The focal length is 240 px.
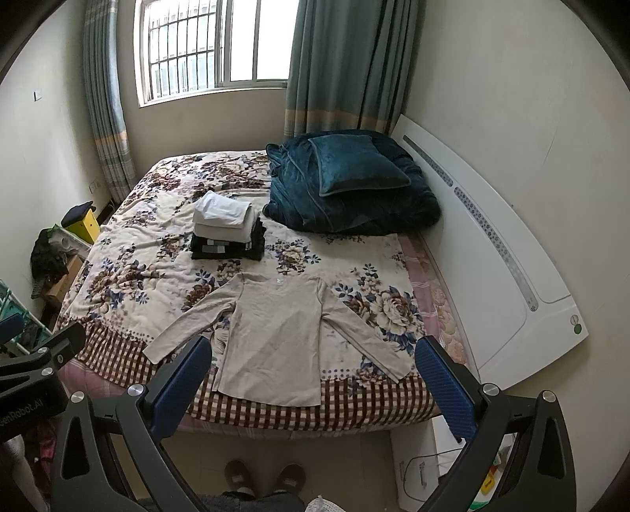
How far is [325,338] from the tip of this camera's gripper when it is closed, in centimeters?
64.1

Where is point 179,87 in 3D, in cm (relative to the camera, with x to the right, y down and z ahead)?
(-114.6, -153.4, 140.6)

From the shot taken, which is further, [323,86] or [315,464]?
[323,86]

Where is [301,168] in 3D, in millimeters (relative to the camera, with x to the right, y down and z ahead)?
(-57, -488, 1138)

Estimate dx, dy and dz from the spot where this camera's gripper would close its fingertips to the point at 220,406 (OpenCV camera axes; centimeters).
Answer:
(-26.0, 35.4, 42.7)

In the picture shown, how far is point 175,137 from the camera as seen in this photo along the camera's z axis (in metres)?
1.593

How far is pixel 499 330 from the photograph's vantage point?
2.052 feet

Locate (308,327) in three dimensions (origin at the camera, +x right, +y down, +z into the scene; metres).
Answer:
(-0.015, 0.193, 0.751)

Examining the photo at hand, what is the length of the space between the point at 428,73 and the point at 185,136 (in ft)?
6.230

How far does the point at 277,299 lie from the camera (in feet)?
2.728

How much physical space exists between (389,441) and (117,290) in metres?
1.358

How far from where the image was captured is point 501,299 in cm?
64.6

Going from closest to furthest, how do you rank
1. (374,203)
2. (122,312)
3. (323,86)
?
(122,312) < (374,203) < (323,86)

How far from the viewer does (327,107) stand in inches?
57.93

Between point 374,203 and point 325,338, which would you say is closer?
point 325,338

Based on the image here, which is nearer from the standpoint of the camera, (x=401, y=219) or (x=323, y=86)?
(x=401, y=219)

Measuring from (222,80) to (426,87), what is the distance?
59.53 inches

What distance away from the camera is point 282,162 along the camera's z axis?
1290mm

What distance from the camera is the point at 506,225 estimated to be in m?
0.649

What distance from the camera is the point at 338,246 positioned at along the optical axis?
1.035 meters

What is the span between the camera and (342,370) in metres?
0.671

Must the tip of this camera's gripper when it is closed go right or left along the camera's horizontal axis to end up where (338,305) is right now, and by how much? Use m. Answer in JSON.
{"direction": "right", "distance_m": 0.086}

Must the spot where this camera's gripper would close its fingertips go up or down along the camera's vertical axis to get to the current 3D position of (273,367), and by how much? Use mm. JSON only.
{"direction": "down", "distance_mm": 257}

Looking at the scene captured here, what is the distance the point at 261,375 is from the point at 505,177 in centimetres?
108.9

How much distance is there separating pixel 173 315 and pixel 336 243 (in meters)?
0.717

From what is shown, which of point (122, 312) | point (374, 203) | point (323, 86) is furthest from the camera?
point (323, 86)

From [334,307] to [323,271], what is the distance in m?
0.175
